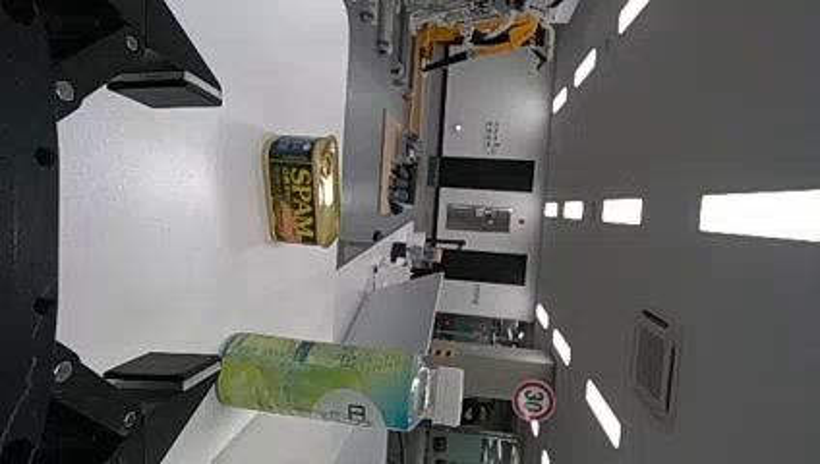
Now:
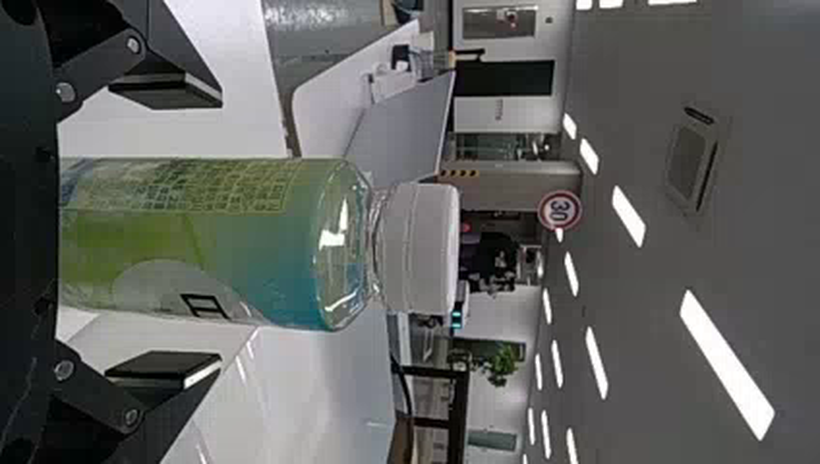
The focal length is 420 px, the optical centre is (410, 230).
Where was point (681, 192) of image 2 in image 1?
[650, 392]
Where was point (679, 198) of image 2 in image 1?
[649, 398]
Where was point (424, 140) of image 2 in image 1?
[417, 326]
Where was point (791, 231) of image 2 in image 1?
[757, 442]
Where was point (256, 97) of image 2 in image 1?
[326, 297]
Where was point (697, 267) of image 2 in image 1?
out of view
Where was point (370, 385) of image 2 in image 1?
out of view
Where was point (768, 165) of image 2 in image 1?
[722, 372]
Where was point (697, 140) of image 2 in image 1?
[656, 342]
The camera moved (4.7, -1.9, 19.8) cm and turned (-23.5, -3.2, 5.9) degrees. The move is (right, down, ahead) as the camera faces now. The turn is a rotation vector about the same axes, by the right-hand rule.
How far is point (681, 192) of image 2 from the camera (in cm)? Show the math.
In image 1: (650, 392)
Lens distortion: small
Corrected for the turn = (650, 392) rotated by (23.5, 3.2, -5.9) degrees = (674, 189)
Parallax in x = 674 - 681 = -7 px, too small to triangulate
Estimated depth ≈ 379.8 cm
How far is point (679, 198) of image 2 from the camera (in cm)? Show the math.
In image 1: (649, 398)
Lens distortion: small
Corrected for the turn = (649, 398) rotated by (23.5, 3.2, -5.9) degrees = (672, 195)
Parallax in x = 672 - 679 = -7 px, too small to triangulate
Estimated depth ≈ 381.3 cm
